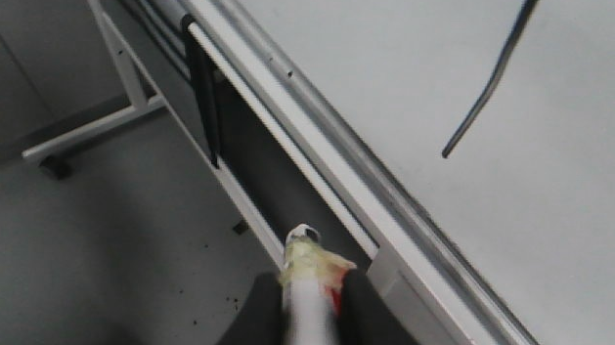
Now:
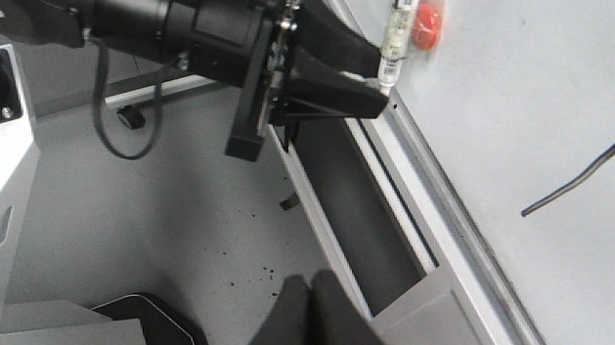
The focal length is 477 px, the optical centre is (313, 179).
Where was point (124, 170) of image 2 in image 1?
[58, 224]
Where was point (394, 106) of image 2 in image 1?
[289, 74]
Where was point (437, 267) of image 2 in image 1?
[379, 248]
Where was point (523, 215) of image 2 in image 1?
[445, 156]
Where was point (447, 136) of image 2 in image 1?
[348, 88]
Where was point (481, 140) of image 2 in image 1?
[382, 79]
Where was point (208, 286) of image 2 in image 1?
[169, 330]
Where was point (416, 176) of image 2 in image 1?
[334, 150]
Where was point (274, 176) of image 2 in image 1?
[221, 200]
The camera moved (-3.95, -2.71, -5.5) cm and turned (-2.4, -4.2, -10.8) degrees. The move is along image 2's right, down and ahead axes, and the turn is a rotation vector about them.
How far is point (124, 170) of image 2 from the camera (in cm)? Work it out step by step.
Same point in image 1: (58, 224)
Lens distortion: small
Without the rotation = (58, 224) rotated by (2.4, 4.2, 10.8) degrees = (100, 159)
Disparity in x = 100 - 124 = -24 px
Pixels from centre = 100 - 313 = -213 px
Depth = (focal length * move right - pixels from centre * move ahead) / disparity = (477 * (-3.95) - (-213) * (-5.5)) / (-24) = (-1884.15 - 1171.5) / (-24) = -3055.65 / (-24) = 127.3 cm
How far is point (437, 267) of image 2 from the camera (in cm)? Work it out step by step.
Same point in image 1: (379, 248)
Lens distortion: small
Without the rotation = (379, 248) rotated by (2.4, 4.2, 10.8) degrees = (402, 243)
Disparity in x = 402 - 437 = -35 px
Pixels from centre = 402 - 313 = 89 px
Depth = (focal length * move right - pixels from centre * move ahead) / disparity = (477 * (-3.95) - 89 * (-5.5)) / (-35) = (-1884.15 - (-489.5)) / (-35) = -1394.65 / (-35) = 39.8 cm
